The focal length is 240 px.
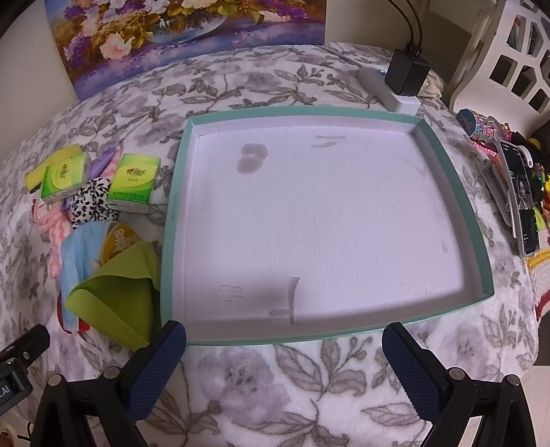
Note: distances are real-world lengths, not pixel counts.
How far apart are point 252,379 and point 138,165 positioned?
22.9 centimetres

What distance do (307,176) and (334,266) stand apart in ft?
0.30

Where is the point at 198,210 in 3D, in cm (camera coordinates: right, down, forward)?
(-7.2, -1.4, 21.5)

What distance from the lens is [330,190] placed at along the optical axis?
221 millimetres

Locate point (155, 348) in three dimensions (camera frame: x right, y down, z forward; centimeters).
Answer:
(-4.7, 4.6, 7.3)

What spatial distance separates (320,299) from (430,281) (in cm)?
10.8

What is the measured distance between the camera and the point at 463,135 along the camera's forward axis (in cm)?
28.2

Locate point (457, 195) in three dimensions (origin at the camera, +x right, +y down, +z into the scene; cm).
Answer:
(19.7, -3.8, 20.2)

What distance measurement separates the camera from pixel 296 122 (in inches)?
10.10

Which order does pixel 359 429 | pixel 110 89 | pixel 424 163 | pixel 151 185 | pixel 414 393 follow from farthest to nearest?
pixel 110 89
pixel 424 163
pixel 151 185
pixel 359 429
pixel 414 393

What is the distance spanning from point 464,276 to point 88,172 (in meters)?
0.42

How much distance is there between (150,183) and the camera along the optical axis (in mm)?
214

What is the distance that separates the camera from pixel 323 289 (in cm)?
18.0

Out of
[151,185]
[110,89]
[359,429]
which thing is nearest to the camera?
[359,429]

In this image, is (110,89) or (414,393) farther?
(110,89)

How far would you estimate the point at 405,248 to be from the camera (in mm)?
193

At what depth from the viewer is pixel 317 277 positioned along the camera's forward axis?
0.606 feet

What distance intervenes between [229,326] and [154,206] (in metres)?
0.14

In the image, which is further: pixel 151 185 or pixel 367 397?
pixel 151 185

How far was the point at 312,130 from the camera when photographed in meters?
0.26

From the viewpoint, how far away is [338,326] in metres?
0.17

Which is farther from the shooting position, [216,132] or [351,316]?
[216,132]

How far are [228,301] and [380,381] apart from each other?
0.14 metres
